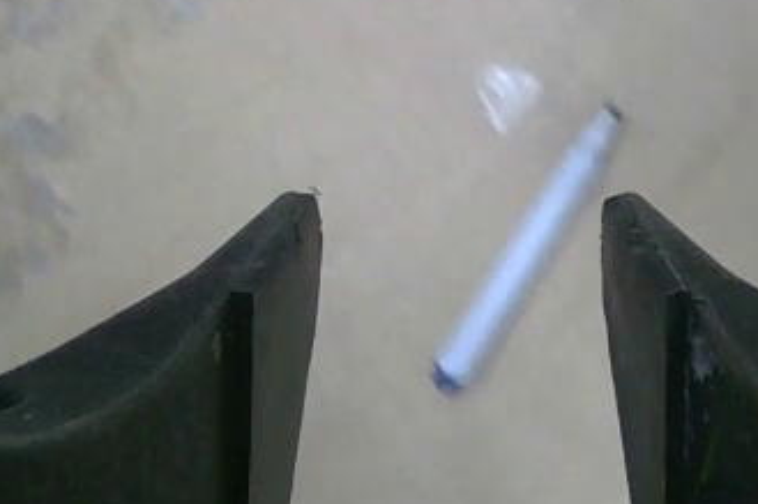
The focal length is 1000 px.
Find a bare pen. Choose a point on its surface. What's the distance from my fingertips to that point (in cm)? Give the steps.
Where the fingertips would meet: at (460, 214), depth ≈ 15.0 cm
Bare pen: at (531, 245), depth ≈ 25.7 cm
Forward = object depth − fingertip depth = 25.7 − 15.0 = 10.7 cm
Right of the fingertips ≈ 1.7 cm
Down from the fingertips ≈ 1.9 cm
Straight-line distance = √(forward² + right² + down²) = √(10.7² + 1.7² + 1.9²) = 11.0 cm
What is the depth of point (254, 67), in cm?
29.0
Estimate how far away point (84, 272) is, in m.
0.304
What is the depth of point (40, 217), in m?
0.310
